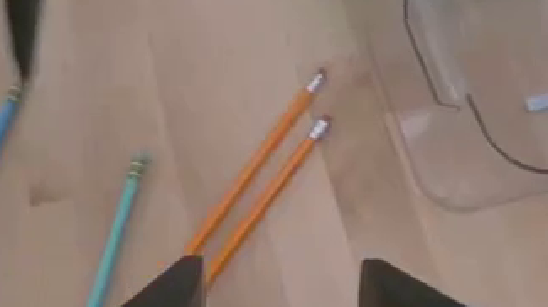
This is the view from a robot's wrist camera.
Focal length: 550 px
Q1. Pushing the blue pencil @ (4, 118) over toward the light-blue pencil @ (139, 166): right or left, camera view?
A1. right

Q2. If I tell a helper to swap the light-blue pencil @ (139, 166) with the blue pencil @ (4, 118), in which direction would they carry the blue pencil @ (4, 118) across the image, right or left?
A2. right

